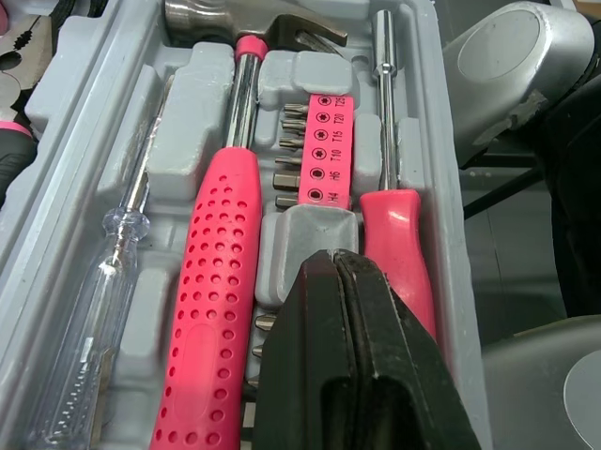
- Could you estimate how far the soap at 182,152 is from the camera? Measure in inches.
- no soap in view
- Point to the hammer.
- 217,282
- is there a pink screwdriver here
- yep
